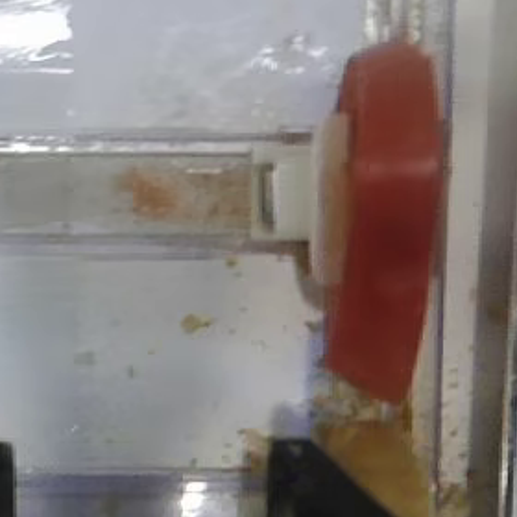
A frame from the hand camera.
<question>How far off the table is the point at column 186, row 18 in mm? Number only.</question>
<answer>0</answer>
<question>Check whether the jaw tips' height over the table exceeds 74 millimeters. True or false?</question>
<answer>true</answer>
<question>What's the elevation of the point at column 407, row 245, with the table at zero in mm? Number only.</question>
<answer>70</answer>
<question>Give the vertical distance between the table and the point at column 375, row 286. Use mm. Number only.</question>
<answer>67</answer>
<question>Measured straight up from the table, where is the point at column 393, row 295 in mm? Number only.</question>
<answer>67</answer>
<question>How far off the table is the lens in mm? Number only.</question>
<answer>257</answer>
